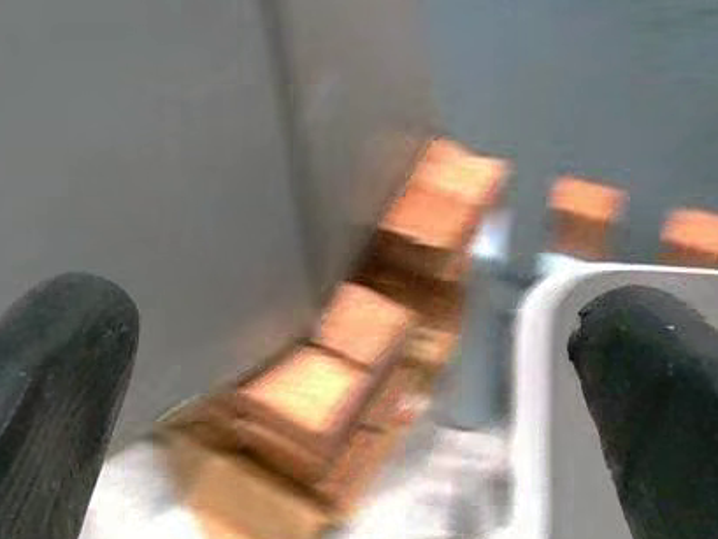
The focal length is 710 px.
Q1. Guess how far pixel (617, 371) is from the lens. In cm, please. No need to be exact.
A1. I'd say 9 centimeters.

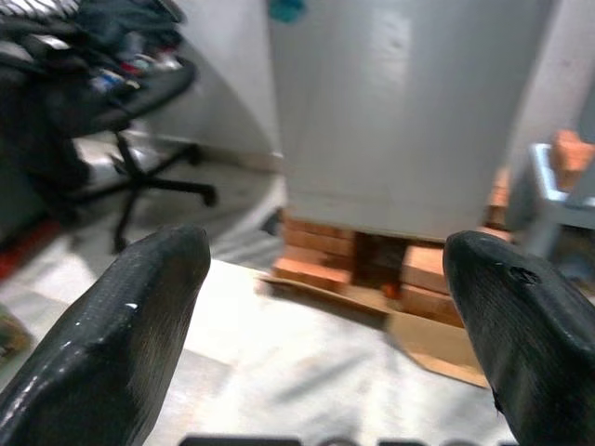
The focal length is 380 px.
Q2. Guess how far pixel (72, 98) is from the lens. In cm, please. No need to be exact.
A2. I'd say 87 centimeters.

